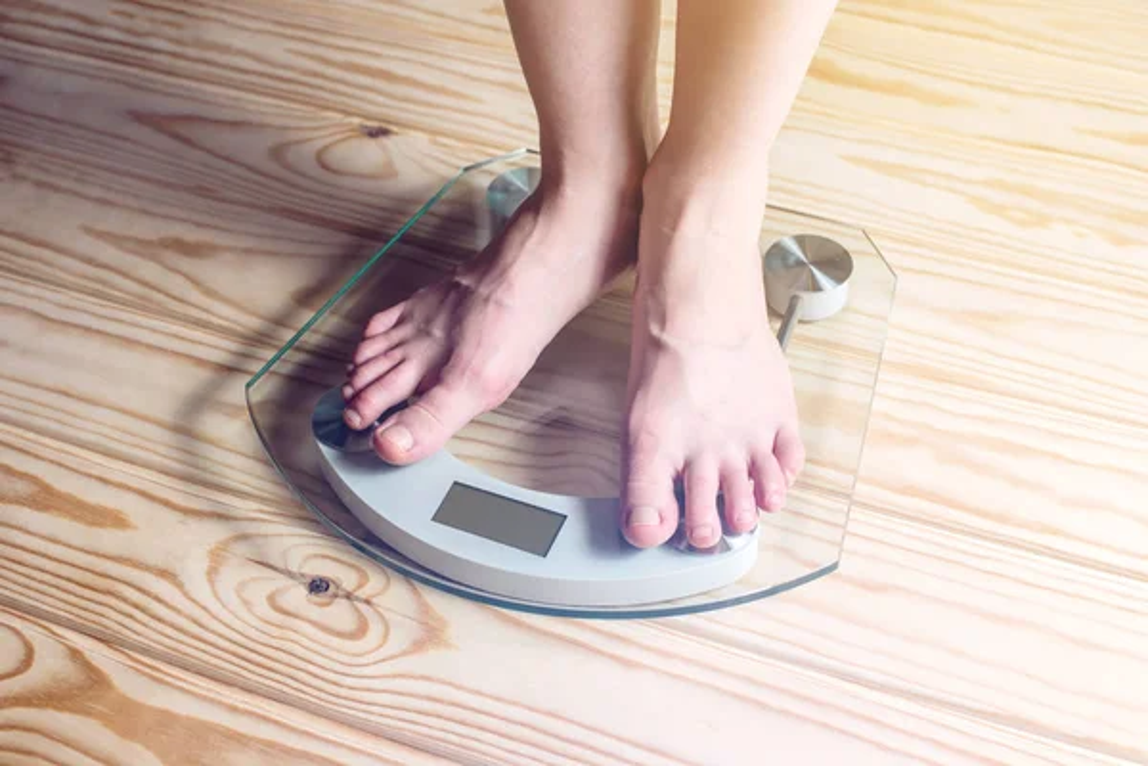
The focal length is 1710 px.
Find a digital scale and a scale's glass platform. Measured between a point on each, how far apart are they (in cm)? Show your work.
Digital scale: pixel (536, 519), depth ≈ 88.5 cm
Scale's glass platform: pixel (586, 397), depth ≈ 94.9 cm
Offset across the image ≈ 6.8 cm
Depth offset = 94.9 - 88.5 = 6.4 cm
Straight-line distance = √(offset across the image² + depth offset²) = √(6.8² + 6.4²) = 9.3 cm
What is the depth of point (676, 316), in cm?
91.9
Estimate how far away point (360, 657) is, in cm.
87.9
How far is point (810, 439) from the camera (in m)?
0.93
